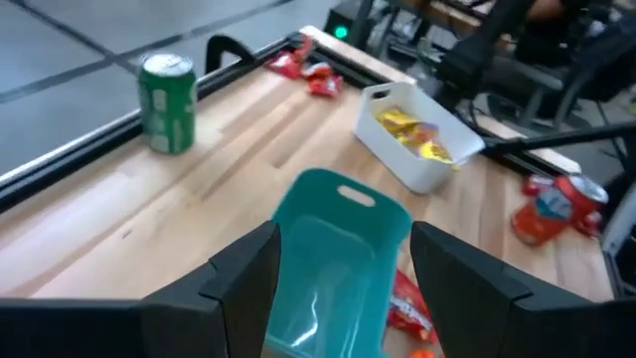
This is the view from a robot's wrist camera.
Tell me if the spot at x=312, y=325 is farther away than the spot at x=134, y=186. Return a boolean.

false

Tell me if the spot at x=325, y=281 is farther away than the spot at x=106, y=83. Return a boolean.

false

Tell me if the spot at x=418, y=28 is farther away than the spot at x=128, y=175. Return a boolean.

true

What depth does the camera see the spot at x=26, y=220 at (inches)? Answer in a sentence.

From the look of it, the spot at x=26, y=220 is 12.9 inches from the camera.

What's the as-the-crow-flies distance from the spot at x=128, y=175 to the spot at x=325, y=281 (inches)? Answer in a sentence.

Measured point to point, the spot at x=128, y=175 and the spot at x=325, y=281 are 10.8 inches apart.

